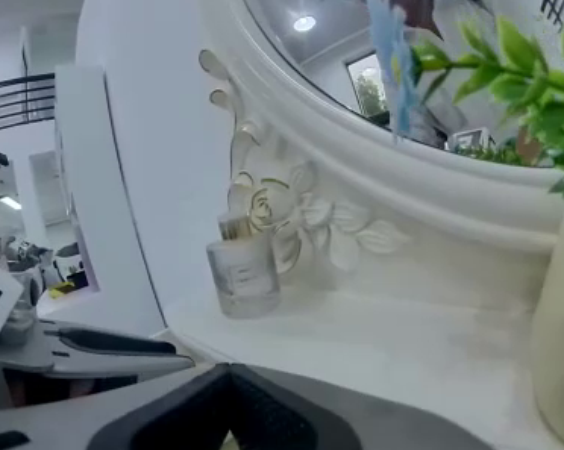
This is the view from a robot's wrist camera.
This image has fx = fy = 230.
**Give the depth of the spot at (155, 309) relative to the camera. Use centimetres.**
It's about 104.3 cm away.

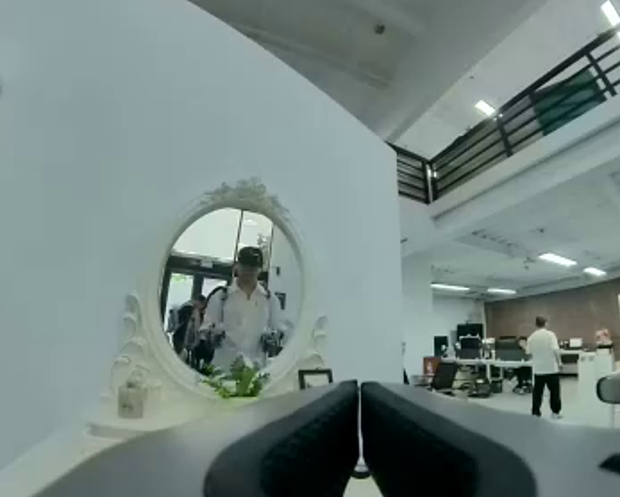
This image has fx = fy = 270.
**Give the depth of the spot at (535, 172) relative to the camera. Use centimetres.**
It's about 214.2 cm away.

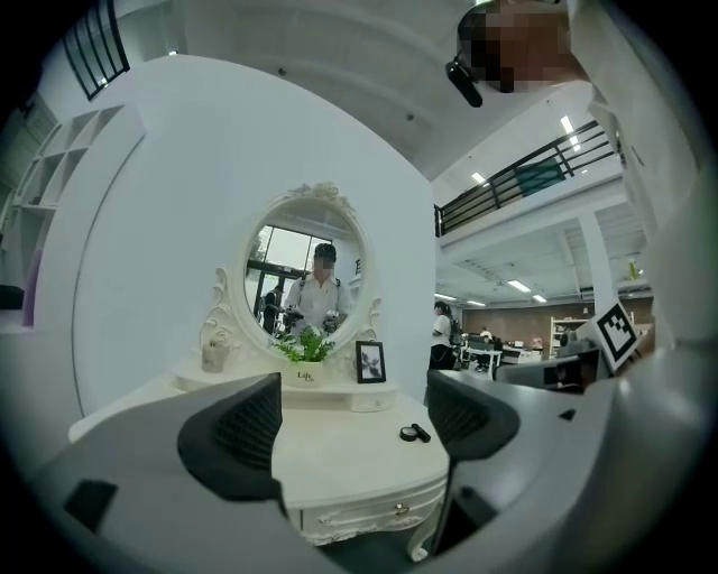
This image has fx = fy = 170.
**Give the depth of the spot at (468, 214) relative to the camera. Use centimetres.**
It's about 288.7 cm away.

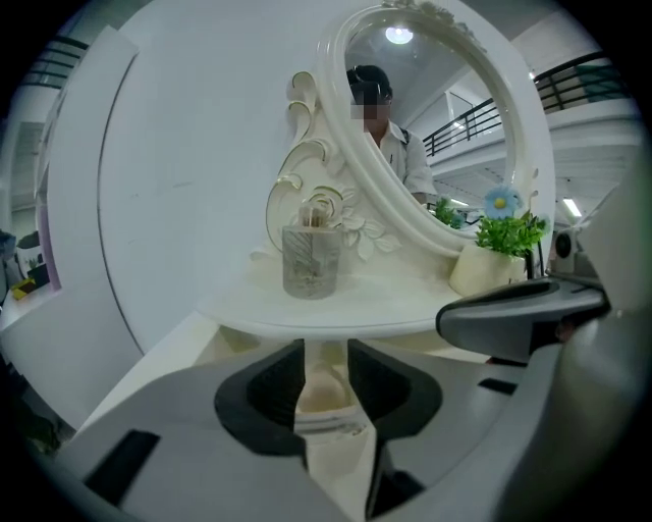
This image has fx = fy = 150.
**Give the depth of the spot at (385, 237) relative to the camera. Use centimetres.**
It's about 23.7 cm away.

